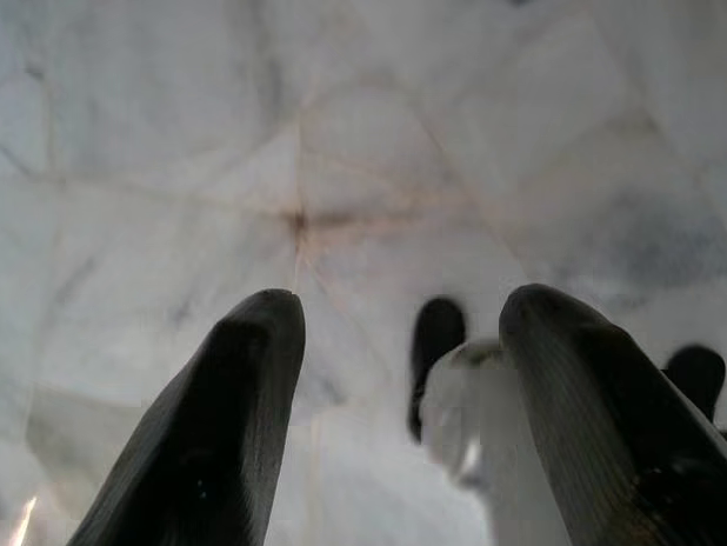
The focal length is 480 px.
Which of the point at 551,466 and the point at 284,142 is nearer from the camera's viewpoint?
the point at 551,466

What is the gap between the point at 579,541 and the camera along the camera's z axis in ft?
0.233

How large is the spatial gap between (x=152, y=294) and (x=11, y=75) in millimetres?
478

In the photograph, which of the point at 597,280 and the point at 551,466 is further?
the point at 597,280

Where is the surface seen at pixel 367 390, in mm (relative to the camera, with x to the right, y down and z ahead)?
(5, 165, 672)

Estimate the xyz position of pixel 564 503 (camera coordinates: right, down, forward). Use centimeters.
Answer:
(3.2, 3.6, 7.4)

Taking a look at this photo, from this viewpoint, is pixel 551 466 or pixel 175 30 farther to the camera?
pixel 175 30

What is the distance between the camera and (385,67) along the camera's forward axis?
2.197 feet

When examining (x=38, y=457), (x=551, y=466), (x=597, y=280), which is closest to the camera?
(x=551, y=466)

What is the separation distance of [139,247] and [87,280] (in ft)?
0.330

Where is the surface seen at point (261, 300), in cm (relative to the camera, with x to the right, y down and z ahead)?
(-1.9, 0.5, 8.8)

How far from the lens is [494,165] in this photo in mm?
649

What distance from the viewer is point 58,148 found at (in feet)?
2.571

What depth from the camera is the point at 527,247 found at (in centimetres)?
64.4

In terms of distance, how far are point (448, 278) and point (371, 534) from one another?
0.378 meters

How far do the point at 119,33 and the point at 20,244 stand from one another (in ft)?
1.247

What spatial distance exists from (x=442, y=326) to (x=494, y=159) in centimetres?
23.9

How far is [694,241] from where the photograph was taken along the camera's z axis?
0.617 meters

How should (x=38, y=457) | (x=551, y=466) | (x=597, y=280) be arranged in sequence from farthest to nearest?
(x=38, y=457) → (x=597, y=280) → (x=551, y=466)

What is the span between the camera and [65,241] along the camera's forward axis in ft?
2.462

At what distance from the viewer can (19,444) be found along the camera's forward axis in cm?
75.0

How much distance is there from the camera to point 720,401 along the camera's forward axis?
2.024 feet

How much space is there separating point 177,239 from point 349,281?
267 mm
